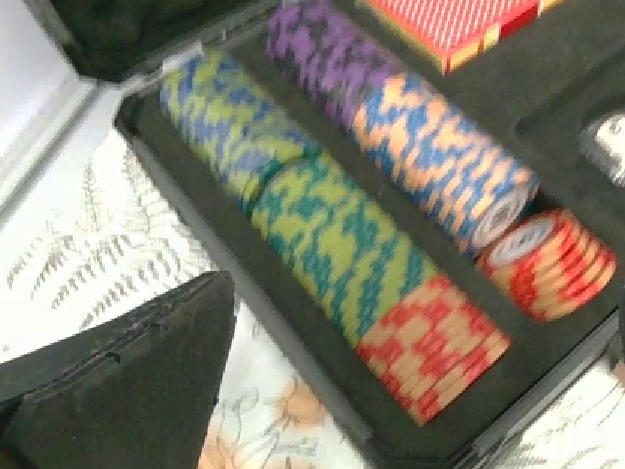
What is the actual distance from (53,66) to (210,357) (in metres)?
0.351

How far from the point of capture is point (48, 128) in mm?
395

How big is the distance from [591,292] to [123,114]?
0.663ft

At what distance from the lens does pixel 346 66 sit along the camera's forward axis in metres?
0.258

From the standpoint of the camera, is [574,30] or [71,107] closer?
[574,30]

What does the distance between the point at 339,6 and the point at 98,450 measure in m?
0.245

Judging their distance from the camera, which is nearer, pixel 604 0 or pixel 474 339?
pixel 474 339

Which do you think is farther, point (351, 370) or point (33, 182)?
point (33, 182)

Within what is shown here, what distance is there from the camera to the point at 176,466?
124 millimetres

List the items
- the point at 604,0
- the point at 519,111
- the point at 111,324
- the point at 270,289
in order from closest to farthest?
the point at 111,324, the point at 270,289, the point at 519,111, the point at 604,0

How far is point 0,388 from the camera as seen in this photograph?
0.089 m

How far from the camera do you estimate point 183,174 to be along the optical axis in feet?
0.869

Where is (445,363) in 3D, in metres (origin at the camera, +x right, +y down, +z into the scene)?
(0.041, 0.039, 0.193)

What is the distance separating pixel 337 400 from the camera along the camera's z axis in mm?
210

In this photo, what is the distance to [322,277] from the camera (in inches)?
8.65

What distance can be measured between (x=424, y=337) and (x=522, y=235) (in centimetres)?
6.0

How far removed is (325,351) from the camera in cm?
21.5

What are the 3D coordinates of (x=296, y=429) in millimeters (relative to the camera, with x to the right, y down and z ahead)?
(-5, 75, 258)

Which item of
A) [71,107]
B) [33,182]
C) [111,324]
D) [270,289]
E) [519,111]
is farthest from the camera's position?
[71,107]

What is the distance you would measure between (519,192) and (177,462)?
15.2 cm

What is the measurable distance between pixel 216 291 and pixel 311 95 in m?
0.146

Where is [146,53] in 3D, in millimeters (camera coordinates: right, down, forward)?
(-70, -79, 292)

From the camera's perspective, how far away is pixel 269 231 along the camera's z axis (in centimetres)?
23.6
